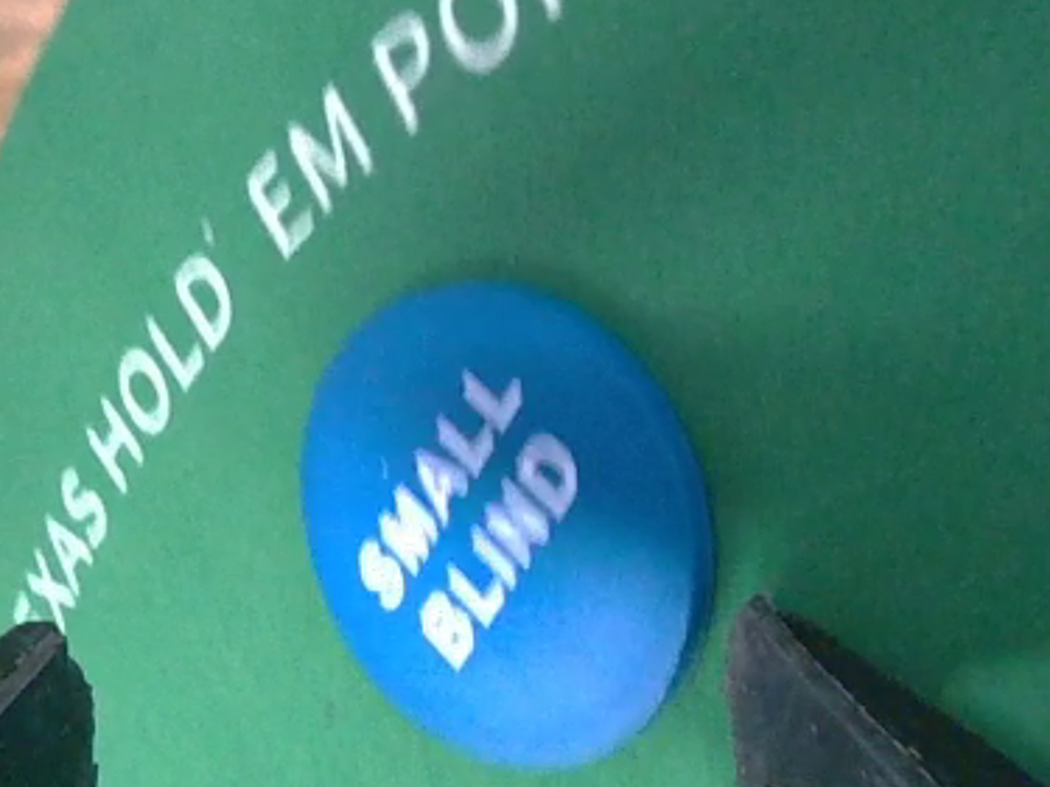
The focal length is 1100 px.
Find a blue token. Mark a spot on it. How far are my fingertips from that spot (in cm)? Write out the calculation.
Where the fingertips would meet: pixel (410, 681), depth ≈ 9.6 cm
Blue token: pixel (502, 488), depth ≈ 10.8 cm
Forward = object depth - fingertip depth = 10.8 - 9.6 = 1.2 cm
Right of the fingertips ≈ 0.9 cm
Down from the fingertips ≈ -1.5 cm
Total distance = sqrt(forward^2 + right^2 + down^2) = sqrt(1.2^2 + 0.9^2 + (-1.5)^2) = 2.1 cm
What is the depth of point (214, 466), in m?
0.141
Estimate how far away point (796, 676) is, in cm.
8.4
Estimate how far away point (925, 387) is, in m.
0.086
